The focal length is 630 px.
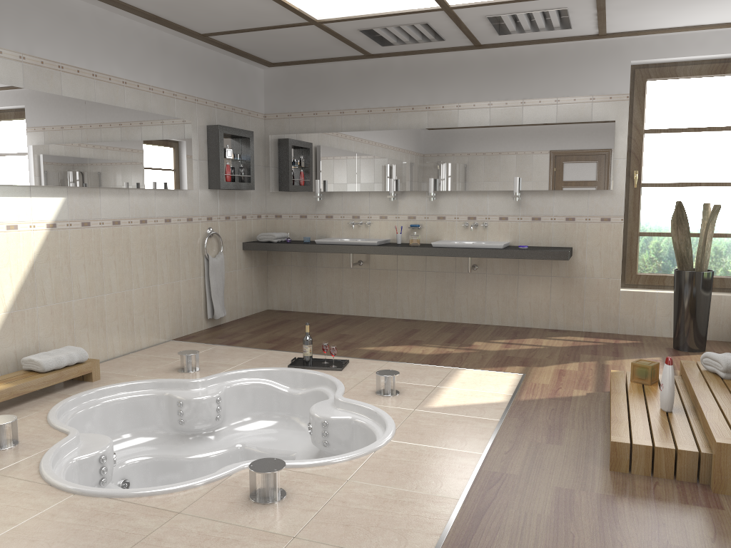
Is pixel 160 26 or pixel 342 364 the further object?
pixel 160 26

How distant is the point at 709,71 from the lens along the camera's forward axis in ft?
17.8

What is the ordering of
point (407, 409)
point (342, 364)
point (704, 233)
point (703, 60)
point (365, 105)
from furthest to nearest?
point (365, 105) > point (703, 60) > point (704, 233) > point (342, 364) > point (407, 409)

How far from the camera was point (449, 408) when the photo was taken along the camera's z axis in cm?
369

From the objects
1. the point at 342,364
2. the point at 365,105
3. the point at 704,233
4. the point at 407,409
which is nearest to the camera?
the point at 407,409

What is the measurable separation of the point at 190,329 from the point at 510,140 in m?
3.40

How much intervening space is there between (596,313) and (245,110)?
3.97 m

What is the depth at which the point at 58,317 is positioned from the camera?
4.36m

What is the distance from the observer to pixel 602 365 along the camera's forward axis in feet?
15.3

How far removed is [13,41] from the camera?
3.95 metres

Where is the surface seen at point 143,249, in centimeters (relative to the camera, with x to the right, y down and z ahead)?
(-180, -20, 514)

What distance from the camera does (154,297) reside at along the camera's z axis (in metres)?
5.28

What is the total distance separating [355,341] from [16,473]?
3.04 metres

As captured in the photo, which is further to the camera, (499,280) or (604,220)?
(499,280)

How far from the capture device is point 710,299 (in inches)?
198

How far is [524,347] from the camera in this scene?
524cm

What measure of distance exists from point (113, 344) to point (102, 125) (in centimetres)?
164

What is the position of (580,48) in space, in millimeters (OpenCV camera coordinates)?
(1913, -2008, 5627)

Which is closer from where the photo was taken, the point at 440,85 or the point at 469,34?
the point at 469,34

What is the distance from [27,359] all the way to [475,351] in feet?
10.5

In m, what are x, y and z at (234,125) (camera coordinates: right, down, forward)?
(-1.30, -1.48, 6.29)

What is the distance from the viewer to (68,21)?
4.35m

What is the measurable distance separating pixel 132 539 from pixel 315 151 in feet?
15.9
